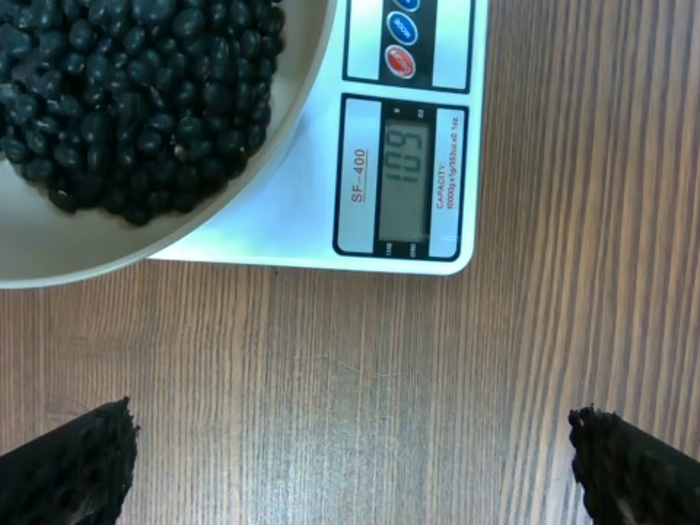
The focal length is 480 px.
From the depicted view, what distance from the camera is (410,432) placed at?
0.223 m

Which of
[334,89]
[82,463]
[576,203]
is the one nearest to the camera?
[82,463]

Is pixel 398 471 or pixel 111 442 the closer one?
pixel 111 442

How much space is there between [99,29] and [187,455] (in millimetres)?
181

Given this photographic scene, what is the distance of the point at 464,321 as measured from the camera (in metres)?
0.221

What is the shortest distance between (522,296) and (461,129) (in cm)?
8.3

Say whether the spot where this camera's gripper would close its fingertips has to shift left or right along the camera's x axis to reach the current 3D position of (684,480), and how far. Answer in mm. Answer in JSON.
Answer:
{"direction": "right", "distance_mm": 46}

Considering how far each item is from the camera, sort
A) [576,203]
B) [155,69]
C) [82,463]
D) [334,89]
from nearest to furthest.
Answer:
[82,463]
[155,69]
[334,89]
[576,203]

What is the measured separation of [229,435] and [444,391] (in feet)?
0.338

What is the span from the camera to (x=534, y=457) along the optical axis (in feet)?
0.732

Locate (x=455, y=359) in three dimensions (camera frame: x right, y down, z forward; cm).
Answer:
(5.0, 4.6, 22.2)

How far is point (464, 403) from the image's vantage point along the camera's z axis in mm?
223

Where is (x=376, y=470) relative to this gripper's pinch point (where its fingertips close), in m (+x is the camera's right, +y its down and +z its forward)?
(0.011, 0.065, 0.129)

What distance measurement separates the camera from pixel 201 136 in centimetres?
17.0

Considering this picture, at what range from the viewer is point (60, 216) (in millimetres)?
175

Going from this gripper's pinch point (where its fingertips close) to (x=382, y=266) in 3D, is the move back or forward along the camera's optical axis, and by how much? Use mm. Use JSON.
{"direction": "forward", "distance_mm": 107}

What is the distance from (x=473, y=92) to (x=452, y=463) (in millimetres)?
171

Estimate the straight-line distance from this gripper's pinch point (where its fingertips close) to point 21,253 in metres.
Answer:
0.118

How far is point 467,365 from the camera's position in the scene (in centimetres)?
22.2

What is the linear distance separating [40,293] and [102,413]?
16.7cm

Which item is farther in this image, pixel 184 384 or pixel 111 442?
pixel 184 384

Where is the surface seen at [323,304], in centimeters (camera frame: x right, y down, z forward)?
(-1.2, 1.9, 22.1)

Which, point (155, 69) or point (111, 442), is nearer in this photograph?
point (111, 442)

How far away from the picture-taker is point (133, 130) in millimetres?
168

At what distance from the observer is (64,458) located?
76mm

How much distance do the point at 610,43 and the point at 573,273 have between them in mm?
110

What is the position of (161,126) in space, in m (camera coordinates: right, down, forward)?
(-0.066, -0.048, 0.169)
